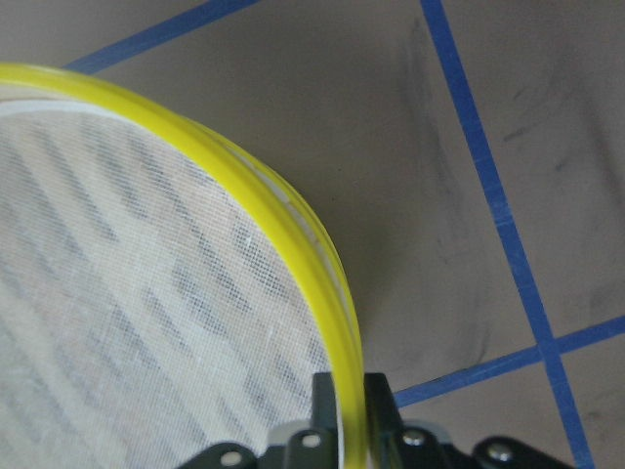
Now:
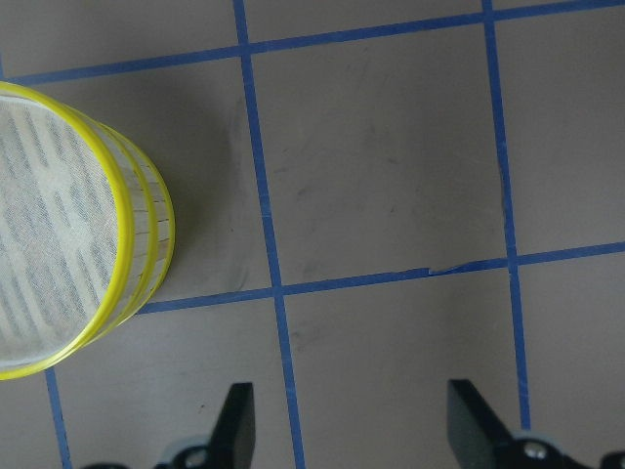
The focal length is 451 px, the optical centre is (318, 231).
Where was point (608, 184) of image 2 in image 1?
out of view
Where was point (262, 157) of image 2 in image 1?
[476, 118]
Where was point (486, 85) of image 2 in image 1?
out of view
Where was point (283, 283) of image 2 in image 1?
[556, 334]
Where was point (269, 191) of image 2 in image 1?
[500, 176]
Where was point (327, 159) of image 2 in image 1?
[601, 91]
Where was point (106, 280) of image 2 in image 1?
hidden
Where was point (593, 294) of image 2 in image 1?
out of view
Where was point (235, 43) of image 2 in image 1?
out of view
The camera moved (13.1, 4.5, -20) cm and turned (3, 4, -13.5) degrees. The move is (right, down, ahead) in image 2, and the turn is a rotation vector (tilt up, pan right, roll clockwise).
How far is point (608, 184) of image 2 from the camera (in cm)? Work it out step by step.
In image 1: out of view, so can't triangulate
Depth ≈ 44.5 cm
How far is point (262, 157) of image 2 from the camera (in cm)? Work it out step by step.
In image 1: (476, 118)
Lens distortion: small
Without the rotation = (476, 118) rotated by (-3, -4, 13.5) degrees = (459, 180)
Shift in x = 459 - 262 = 197 px
Pixels from centre = 459 - 318 = 141 px
Depth = (focal length · move right - pixels from centre · move ahead) / shift = (451 · 13.1 - 141 · (-20)) / 197 = (5908.1 - (-2820)) / 197 = 8728.1 / 197 = 44.3 cm
